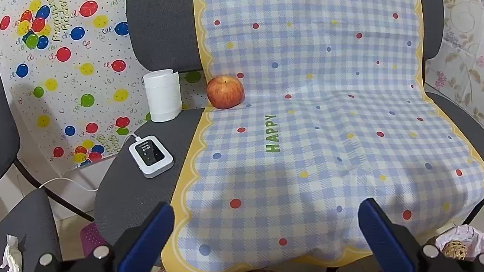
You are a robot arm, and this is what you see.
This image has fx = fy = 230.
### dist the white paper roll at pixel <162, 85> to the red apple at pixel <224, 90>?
Best guess: 133 millimeters.

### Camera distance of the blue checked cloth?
Approximately 421 millimeters.

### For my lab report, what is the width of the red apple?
Somewhere near 79 millimeters.

